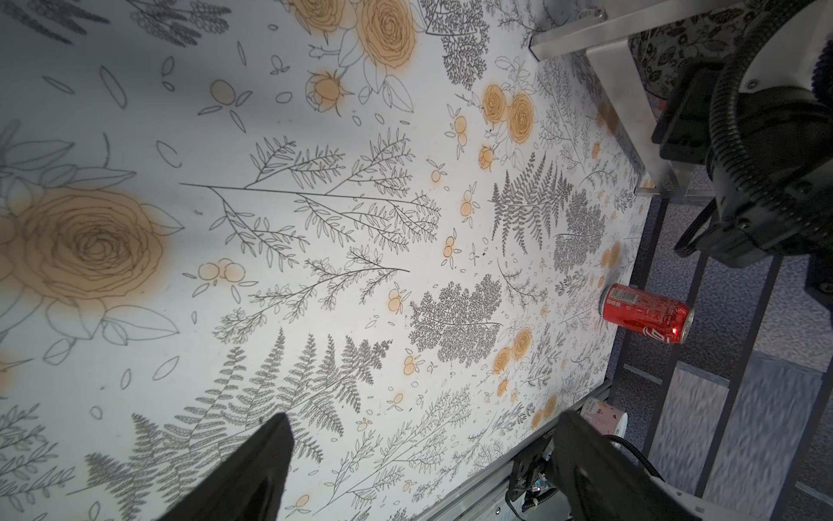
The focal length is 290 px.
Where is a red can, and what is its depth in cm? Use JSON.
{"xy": [655, 315], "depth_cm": 45.1}
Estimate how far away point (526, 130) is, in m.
0.28
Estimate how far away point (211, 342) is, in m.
0.15
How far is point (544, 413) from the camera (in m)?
0.46
